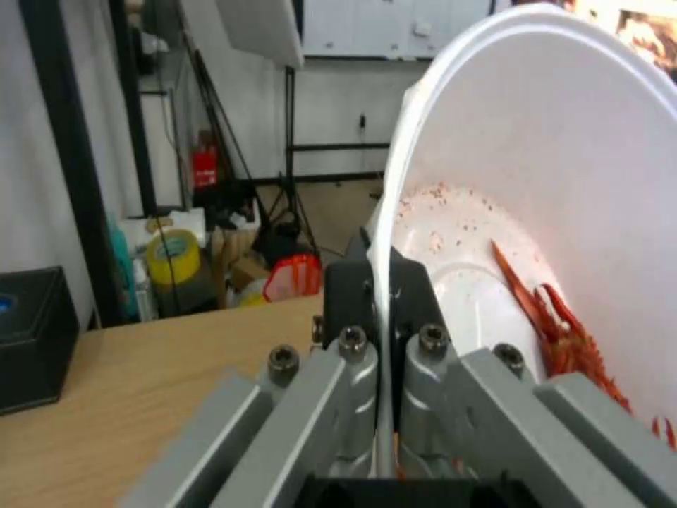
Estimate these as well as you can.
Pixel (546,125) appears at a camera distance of 7.9 inches.
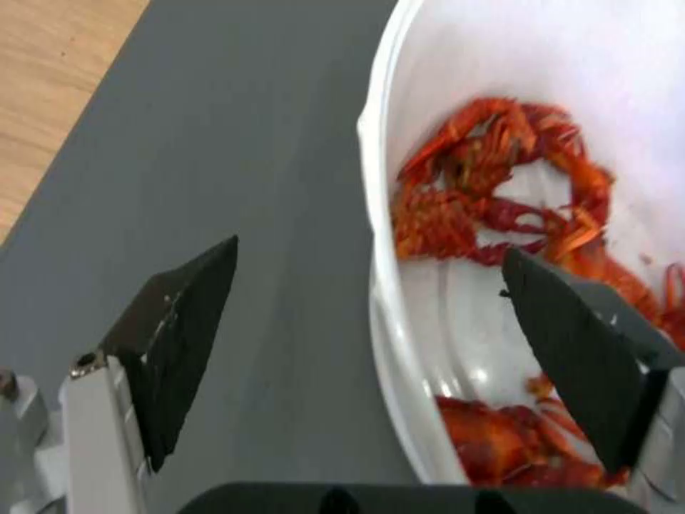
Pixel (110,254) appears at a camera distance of 7.2 inches.
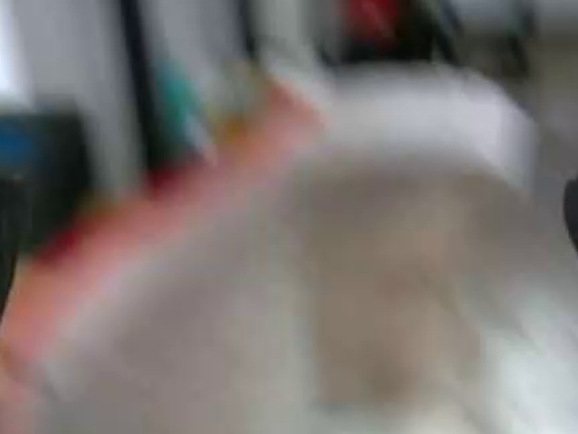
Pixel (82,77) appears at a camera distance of 35.7 inches.
